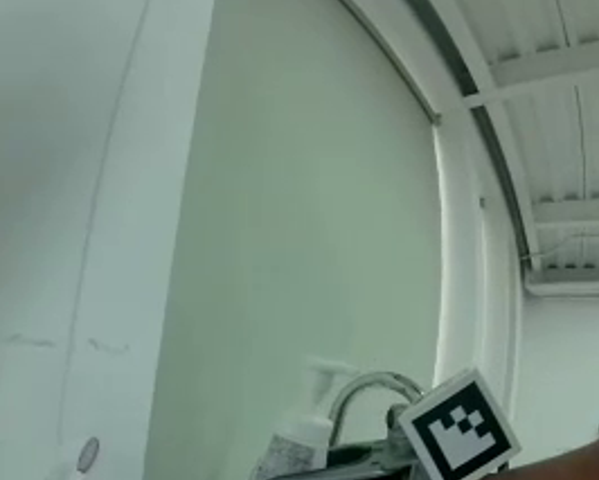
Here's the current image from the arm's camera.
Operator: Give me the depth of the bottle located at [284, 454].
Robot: approx. 9.5 in
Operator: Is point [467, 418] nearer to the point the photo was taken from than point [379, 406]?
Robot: yes
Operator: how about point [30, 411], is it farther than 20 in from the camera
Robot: no
